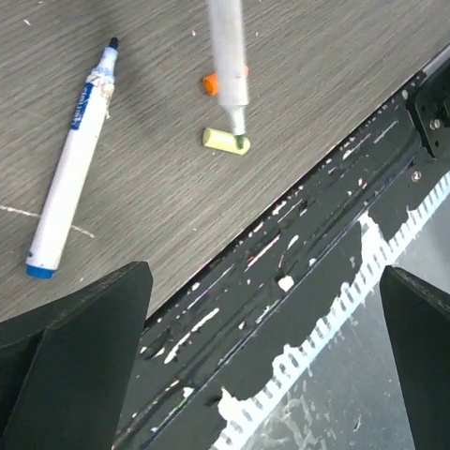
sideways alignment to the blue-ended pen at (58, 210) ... Left by 110 millimetres.
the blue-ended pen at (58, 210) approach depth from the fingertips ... 62 millimetres.
